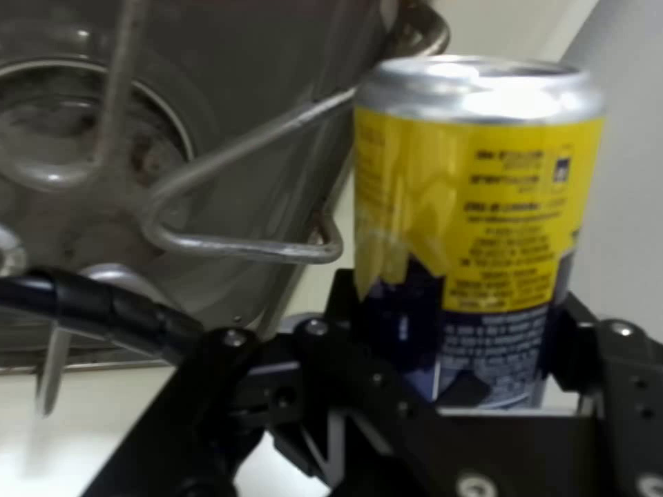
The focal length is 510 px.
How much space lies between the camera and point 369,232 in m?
0.13

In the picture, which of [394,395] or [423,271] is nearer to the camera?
[394,395]

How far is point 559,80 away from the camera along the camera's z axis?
0.10 meters

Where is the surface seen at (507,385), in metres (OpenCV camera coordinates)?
(0.045, 0.035, 0.126)

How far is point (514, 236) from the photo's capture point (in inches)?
4.34

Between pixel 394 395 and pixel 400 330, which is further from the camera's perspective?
pixel 400 330

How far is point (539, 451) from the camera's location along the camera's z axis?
0.09 meters

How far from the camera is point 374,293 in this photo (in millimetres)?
129

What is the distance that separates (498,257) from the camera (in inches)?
4.42

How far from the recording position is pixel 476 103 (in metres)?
0.10

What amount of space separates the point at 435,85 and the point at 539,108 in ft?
0.07

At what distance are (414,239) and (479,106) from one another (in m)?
0.03

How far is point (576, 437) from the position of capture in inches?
3.47

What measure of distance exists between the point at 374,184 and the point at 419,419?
57 millimetres

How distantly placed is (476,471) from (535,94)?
0.07 metres

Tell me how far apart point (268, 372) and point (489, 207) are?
0.06 metres

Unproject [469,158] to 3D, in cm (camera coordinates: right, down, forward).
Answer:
(2.9, -1.9, 10.4)

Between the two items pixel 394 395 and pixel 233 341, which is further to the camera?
pixel 233 341

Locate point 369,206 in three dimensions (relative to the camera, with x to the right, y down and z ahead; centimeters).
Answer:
(0.9, -1.0, 12.3)

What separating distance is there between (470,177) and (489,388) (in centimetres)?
5.5

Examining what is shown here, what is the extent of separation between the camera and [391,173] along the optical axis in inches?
4.48
